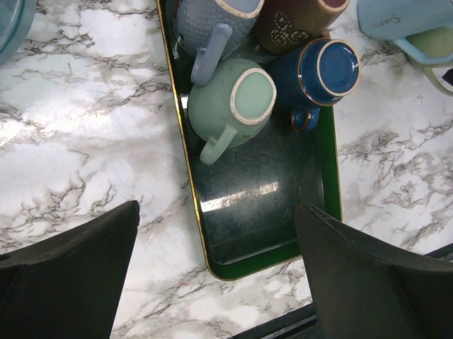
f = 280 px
The grey-blue mug located at (x=212, y=21) lies, in relation to the dark blue mug located at (x=322, y=70), on the left side of it in the image.
to get centred horizontally in the frame, the brown mug located at (x=297, y=21) needs to go left.
The correct sideways move for the gripper to avoid the mint mug located at (x=233, y=102) is to the left.
In image coordinates, the dark green tray located at (x=269, y=233) lies on the following side of the gripper: right.
Relative to the dark green tray located at (x=269, y=233), the grey-blue mug located at (x=212, y=21) in camera depth is closer.
